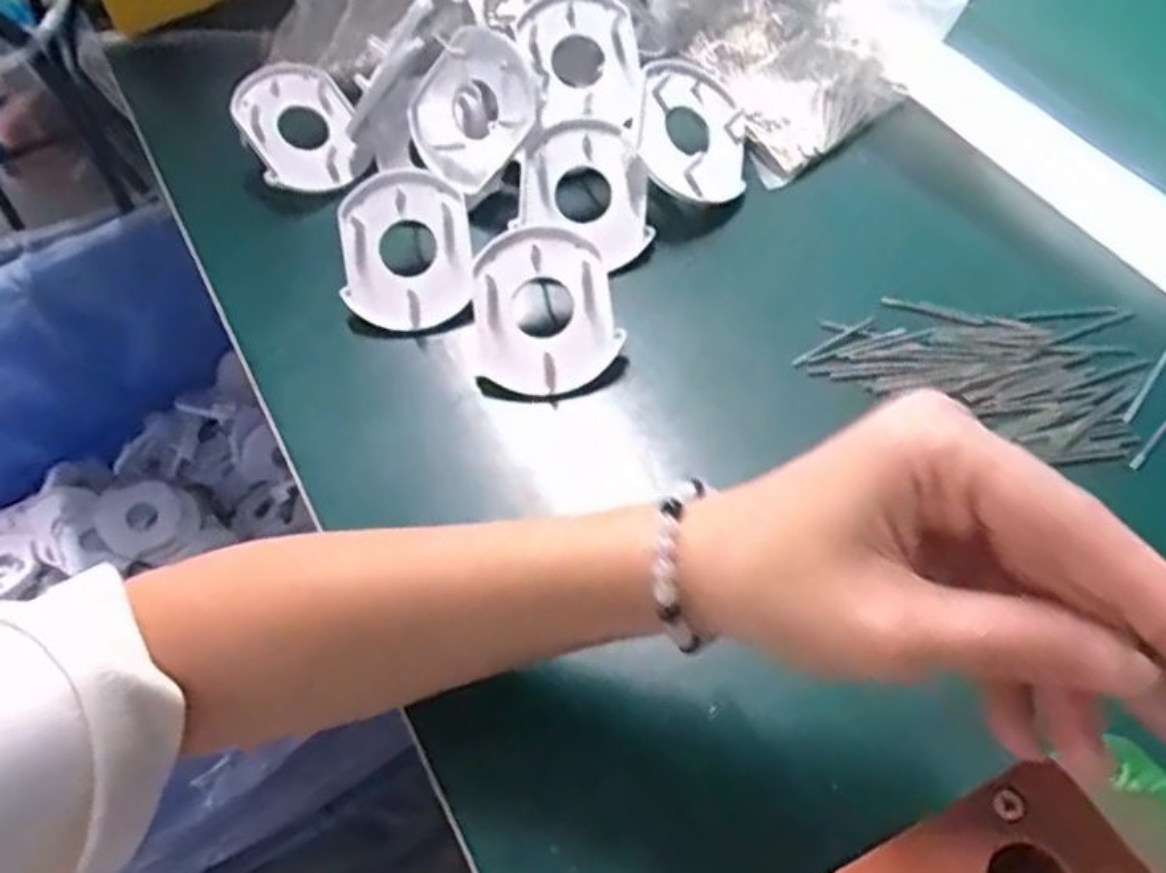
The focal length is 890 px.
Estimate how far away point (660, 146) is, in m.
0.413
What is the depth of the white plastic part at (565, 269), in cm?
37.9
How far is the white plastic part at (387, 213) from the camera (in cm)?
40.5
